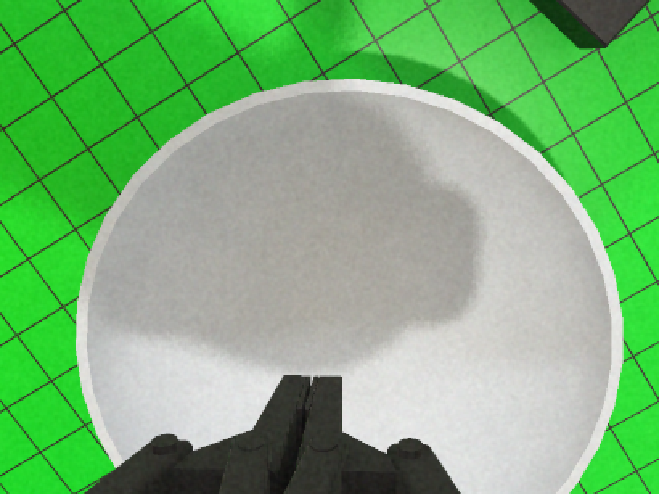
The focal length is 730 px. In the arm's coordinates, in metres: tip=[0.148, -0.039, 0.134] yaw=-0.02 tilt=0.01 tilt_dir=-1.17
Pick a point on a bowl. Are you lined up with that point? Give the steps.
Bowl: at (360, 288)
Going straight down, the gripper lands at: (340, 309)
Gap right in the image ≈ 0.006 m
Gap up in the image ≈ 0.007 m
Image right, in the arm's axes = (cos(yaw), sin(yaw)) = (cos(-0.02), sin(-0.02)) = (1.000, -0.020)
Image up, in the arm's axes = (-sin(yaw), cos(yaw)) = (0.020, 1.000)
Move = gap right × image right + gap up × image up = 0.006 × (1.000, -0.020) + 0.007 × (0.020, 1.000) = (0.006, 0.007) m
Goal = tip + move = (0.148, -0.039) + (0.006, 0.007) = (0.154, -0.032) m
Distance to move = √(0.006² + 0.007²) = 0.009 m
Lined up (within 0.02 m)? 0.009 < 0.02, so yes
